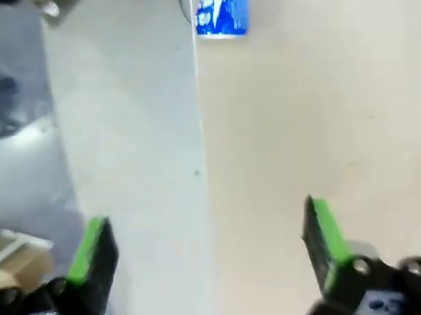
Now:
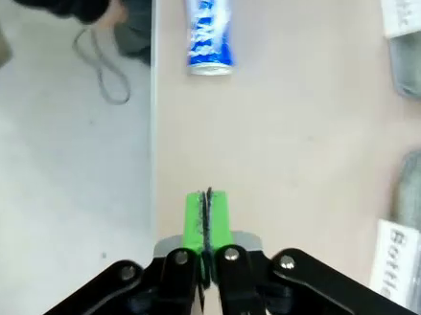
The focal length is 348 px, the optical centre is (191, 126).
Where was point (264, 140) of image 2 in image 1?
[317, 117]
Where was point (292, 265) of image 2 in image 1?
on the gripper
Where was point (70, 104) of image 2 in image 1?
[152, 28]
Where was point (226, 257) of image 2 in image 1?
on the gripper
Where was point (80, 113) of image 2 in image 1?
[163, 35]
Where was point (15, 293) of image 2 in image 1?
[113, 211]
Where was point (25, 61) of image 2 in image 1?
out of view
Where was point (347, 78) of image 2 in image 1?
[418, 48]
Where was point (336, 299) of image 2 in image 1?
on the gripper
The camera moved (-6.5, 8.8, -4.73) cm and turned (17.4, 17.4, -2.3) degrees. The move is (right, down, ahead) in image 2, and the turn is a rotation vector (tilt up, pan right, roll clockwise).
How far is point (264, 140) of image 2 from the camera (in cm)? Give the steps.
In image 1: (317, 117)
Lens distortion: too large to triangulate
Estimated depth ≈ 41.0 cm
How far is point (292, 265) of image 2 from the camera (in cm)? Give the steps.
In image 1: it moves with the camera, so can't triangulate
Estimated depth ≈ 10.1 cm
